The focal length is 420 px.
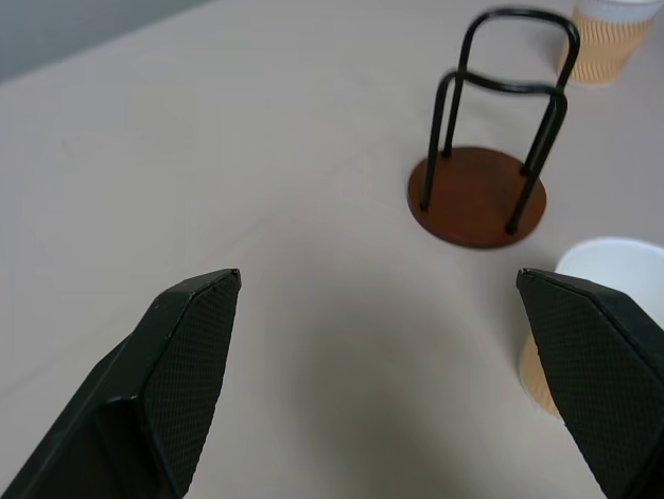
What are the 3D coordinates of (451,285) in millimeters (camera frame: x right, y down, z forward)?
(83, 25, 292)

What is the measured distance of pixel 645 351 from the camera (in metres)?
0.063

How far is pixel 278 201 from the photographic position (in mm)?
359

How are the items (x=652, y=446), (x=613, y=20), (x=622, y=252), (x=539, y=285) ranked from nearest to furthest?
(x=652, y=446), (x=539, y=285), (x=622, y=252), (x=613, y=20)

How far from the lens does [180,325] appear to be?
2.75 inches

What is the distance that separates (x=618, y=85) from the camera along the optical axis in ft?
1.304

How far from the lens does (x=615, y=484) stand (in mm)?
68

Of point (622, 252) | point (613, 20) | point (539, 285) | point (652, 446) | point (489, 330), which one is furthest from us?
point (613, 20)

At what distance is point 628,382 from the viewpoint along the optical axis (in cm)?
6.5

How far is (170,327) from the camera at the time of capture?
68 millimetres

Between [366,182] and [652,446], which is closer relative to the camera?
[652,446]

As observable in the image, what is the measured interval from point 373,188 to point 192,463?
303mm

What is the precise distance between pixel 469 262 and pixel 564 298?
22.5 cm

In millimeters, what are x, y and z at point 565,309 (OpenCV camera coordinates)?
(47, 12, 83)

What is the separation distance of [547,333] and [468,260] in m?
0.219

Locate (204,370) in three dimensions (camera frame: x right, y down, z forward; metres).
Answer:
(-0.024, 0.023, 0.078)

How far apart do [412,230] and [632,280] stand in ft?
0.507

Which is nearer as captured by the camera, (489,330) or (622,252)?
(622,252)

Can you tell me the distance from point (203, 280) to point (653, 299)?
20.8 centimetres

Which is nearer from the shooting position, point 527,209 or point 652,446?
point 652,446

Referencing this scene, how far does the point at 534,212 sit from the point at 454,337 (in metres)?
0.121

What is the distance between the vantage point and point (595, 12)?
34.9 centimetres

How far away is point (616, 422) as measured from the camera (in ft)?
0.223
